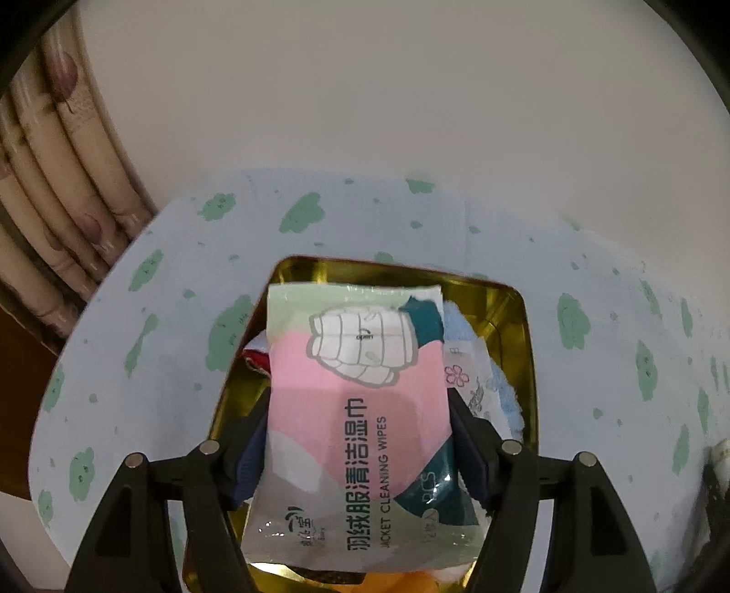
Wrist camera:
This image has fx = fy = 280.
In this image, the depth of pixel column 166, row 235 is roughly 29cm.
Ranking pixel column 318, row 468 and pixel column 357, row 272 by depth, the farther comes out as pixel column 357, row 272.
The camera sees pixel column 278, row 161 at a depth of 35cm.
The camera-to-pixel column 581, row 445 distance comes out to 15cm.
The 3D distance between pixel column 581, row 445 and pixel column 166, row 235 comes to 50cm.
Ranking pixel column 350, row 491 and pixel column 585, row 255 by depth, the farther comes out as pixel column 585, row 255.
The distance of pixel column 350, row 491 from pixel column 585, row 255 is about 35cm.
